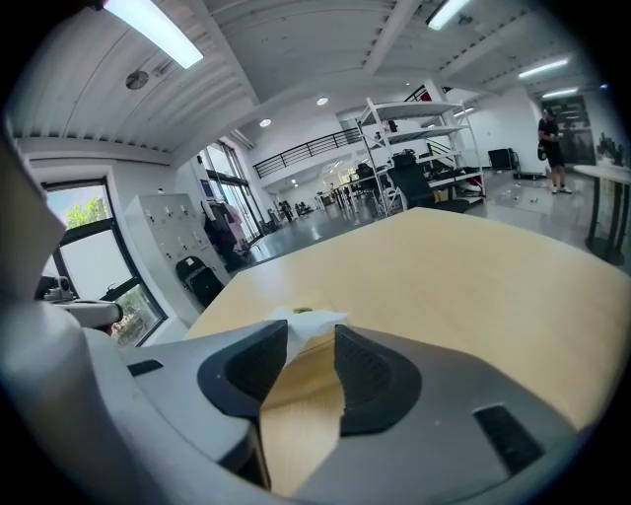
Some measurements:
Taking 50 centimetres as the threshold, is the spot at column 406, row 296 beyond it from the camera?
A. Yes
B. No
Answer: B.
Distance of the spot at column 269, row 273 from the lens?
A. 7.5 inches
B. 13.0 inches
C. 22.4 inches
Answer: C.
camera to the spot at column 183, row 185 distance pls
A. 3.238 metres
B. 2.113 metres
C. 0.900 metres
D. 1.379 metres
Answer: B.
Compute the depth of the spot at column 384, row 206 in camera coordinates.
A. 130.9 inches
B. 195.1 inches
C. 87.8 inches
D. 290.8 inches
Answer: C.
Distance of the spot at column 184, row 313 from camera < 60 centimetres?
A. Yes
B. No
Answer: B.
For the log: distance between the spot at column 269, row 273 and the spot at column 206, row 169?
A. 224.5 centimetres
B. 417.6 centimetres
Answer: B.
